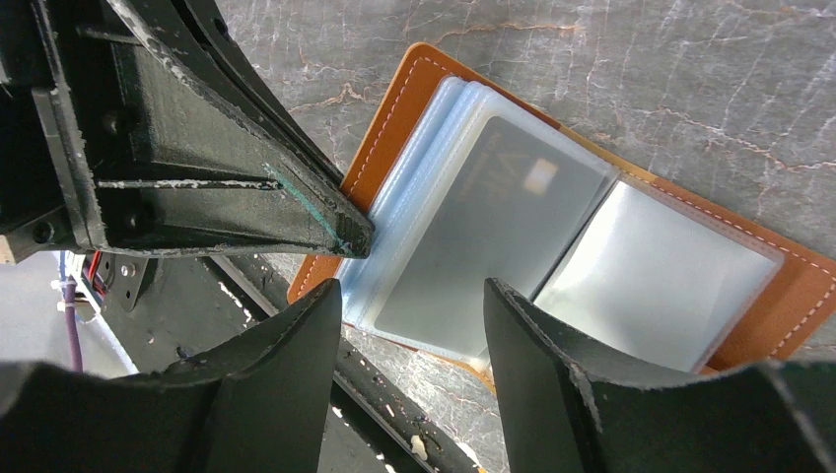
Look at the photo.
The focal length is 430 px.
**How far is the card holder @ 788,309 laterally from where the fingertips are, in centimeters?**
11.1 centimeters right

